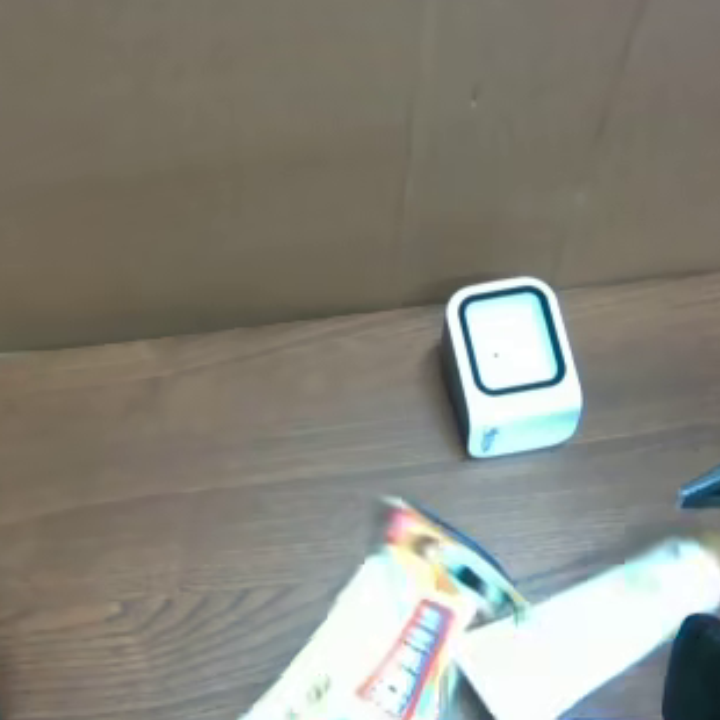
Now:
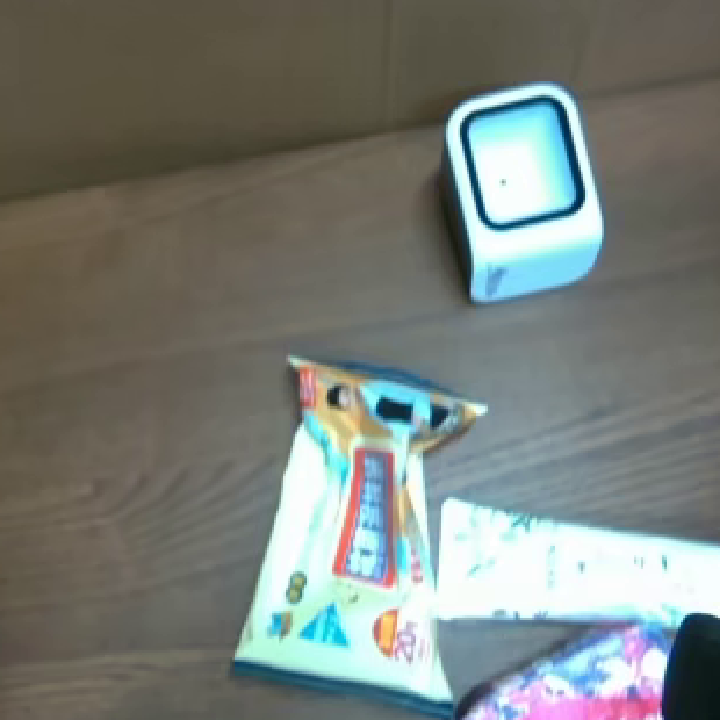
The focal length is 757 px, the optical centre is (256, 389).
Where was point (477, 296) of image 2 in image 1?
[473, 451]
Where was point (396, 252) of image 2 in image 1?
[402, 409]
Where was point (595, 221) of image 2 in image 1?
[575, 392]
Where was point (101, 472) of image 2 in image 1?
[128, 594]
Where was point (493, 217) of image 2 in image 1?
[487, 384]
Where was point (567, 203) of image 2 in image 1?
[550, 375]
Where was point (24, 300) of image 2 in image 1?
[69, 435]
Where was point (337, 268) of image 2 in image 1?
[350, 421]
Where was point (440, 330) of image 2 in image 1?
[440, 480]
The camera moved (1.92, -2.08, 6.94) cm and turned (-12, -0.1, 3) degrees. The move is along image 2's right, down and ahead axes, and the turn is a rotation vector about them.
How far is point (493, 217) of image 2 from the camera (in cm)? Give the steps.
Match in image 1: (487, 384)
Lens distortion: small
With the camera's turn undone = (487, 384) rotated by (12, 0.1, -3) degrees = (490, 210)
Disparity in y = 210 - 217 = -7 px, too small to triangulate
Estimated depth ≈ 50.9 cm
